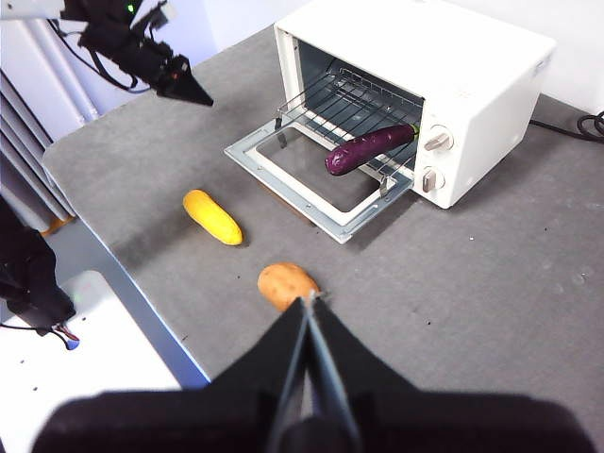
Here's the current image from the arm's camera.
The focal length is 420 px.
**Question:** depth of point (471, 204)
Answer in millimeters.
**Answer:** Estimated at 677 millimeters.

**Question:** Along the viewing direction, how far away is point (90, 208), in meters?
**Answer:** 0.742 meters, roughly.

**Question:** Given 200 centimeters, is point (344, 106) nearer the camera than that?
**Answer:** yes

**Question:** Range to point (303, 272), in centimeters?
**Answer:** 58.3 centimeters or so.

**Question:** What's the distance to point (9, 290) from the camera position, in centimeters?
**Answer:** Somewhere near 51.3 centimeters.

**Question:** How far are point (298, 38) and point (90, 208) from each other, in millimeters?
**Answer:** They're about 454 millimeters apart.

